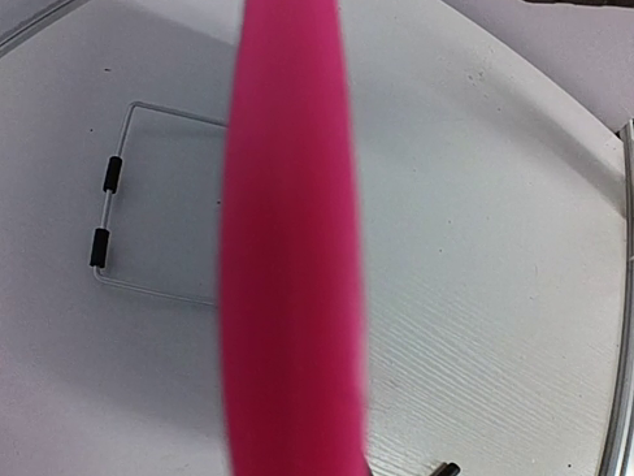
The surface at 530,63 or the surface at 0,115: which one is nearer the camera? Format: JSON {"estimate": "surface at 0,115"}
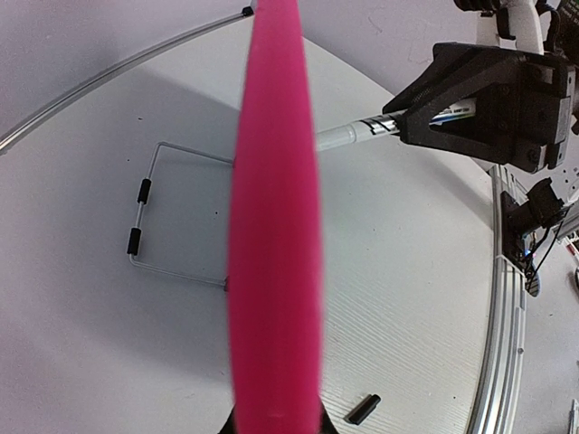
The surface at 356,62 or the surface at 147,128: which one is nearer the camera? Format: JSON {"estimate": "surface at 147,128"}
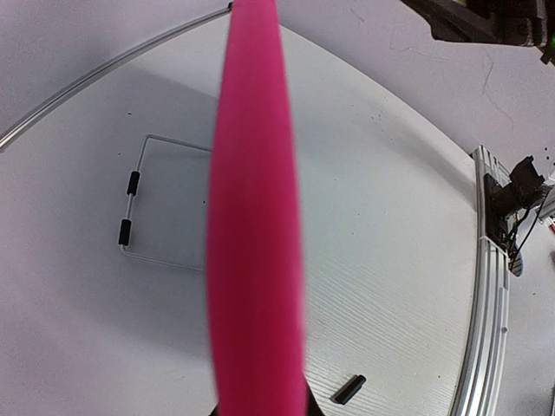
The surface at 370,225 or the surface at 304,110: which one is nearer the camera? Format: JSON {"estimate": "surface at 370,225"}
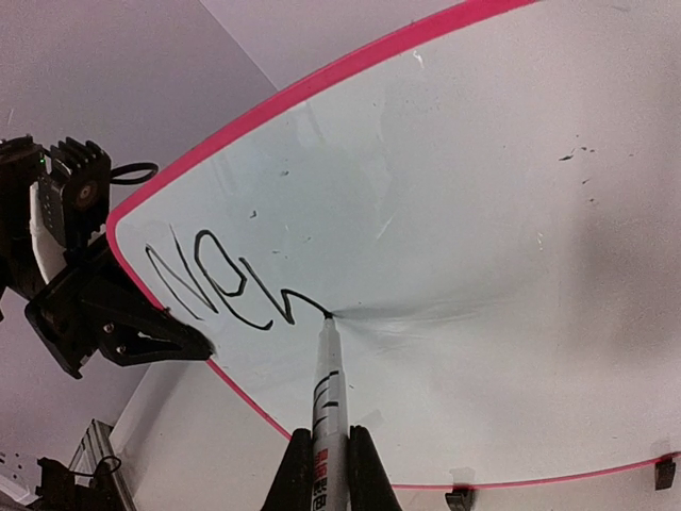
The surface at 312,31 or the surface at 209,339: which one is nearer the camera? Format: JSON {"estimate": "surface at 209,339"}
